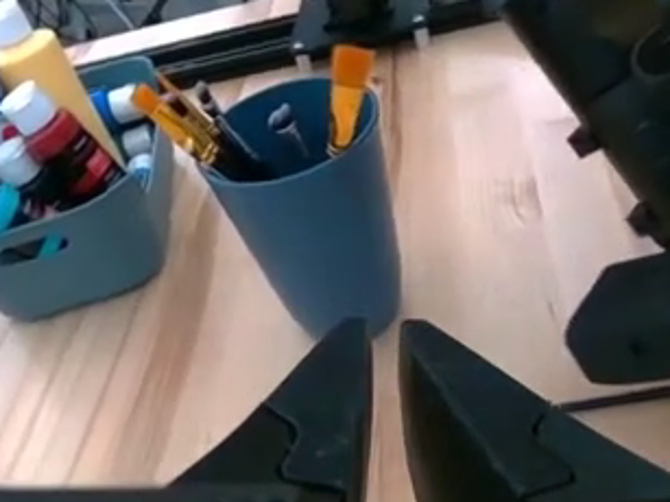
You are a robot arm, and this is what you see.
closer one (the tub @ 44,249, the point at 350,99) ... point at 350,99
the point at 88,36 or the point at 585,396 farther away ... point at 88,36
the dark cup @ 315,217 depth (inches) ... 12
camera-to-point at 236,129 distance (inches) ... 14
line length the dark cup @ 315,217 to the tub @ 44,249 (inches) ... 8
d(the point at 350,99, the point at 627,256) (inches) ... 7
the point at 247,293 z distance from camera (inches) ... 17
